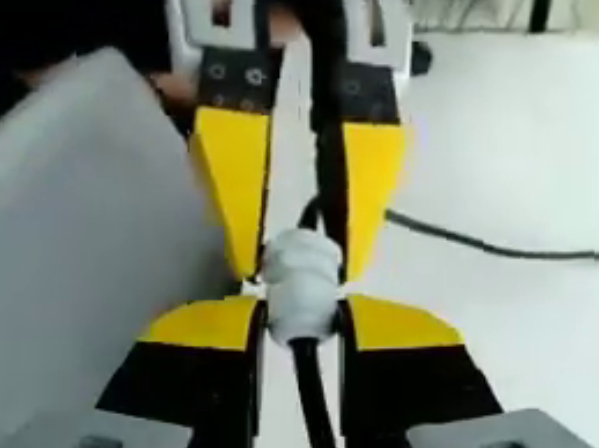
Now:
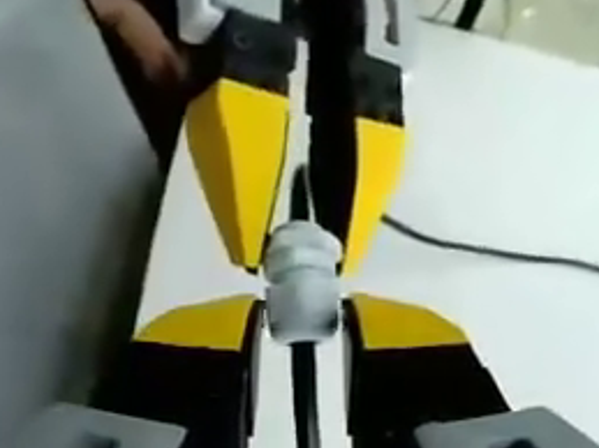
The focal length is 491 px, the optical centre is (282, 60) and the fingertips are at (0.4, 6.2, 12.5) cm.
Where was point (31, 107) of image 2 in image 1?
[102, 186]
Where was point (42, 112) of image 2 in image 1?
[115, 189]
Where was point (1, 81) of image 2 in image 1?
[69, 168]
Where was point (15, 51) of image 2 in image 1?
[78, 139]
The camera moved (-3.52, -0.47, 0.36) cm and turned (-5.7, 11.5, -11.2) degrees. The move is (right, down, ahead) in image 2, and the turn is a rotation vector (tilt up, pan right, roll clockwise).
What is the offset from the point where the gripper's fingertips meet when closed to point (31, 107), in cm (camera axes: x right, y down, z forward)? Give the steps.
Same point in image 1: (102, 186)
Lens distortion: too large to triangulate
Depth by eye ≈ 27.8 cm
Right of the camera ≈ -15.7 cm
Down from the camera ≈ 3.0 cm
From the fingertips = (right, down, depth) - fingertips = (-15.7, 3.0, 27.8) - (0.4, 6.2, 12.5) = (-16.1, -3.2, 15.3) cm
Would closing now pinch that exact spot? no
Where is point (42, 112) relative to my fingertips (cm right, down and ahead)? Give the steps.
Same point in image 1: (115, 189)
Lens distortion: too large to triangulate
Depth by eye ≈ 28.8 cm
Right of the camera ≈ -15.4 cm
Down from the camera ≈ 3.3 cm
From the fingertips = (right, down, depth) - fingertips = (-15.4, 3.3, 28.8) - (0.4, 6.2, 12.5) = (-15.8, -2.9, 16.3) cm
Would closing now pinch that exact spot? no
